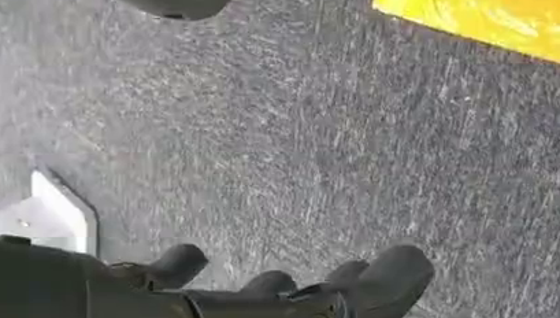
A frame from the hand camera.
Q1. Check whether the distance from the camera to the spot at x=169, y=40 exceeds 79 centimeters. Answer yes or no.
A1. Yes

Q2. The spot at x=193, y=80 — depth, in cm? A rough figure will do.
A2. About 102 centimeters

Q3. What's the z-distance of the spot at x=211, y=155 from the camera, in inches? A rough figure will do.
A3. About 40 inches

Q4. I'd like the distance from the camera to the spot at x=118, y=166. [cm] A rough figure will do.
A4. About 125 centimeters

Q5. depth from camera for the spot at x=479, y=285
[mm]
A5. About 700 millimeters

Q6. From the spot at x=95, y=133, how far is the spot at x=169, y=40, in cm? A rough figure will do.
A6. About 36 centimeters

